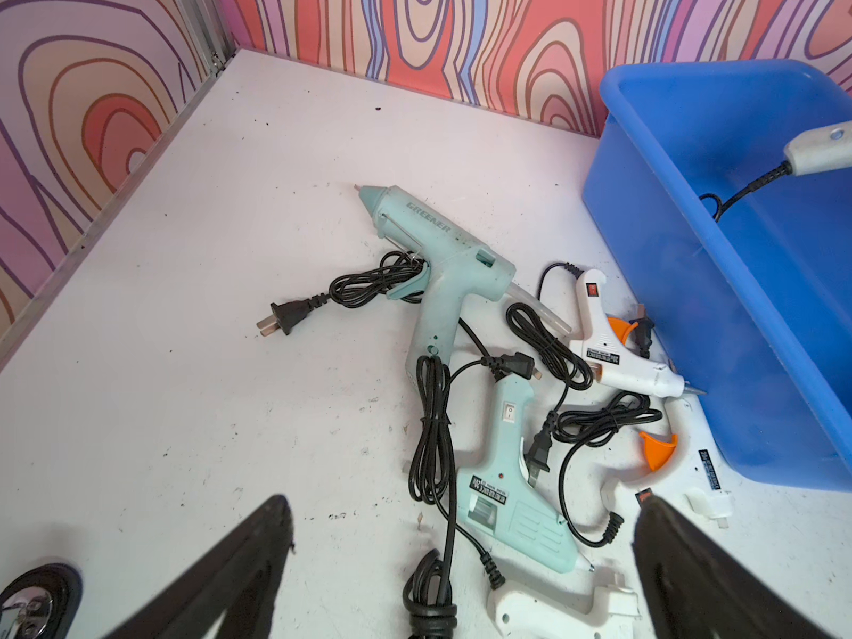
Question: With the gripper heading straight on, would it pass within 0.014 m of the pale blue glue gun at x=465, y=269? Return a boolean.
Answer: false

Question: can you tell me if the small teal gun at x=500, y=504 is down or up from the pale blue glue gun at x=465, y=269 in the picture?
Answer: down

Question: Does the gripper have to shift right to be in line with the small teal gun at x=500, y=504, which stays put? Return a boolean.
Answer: true

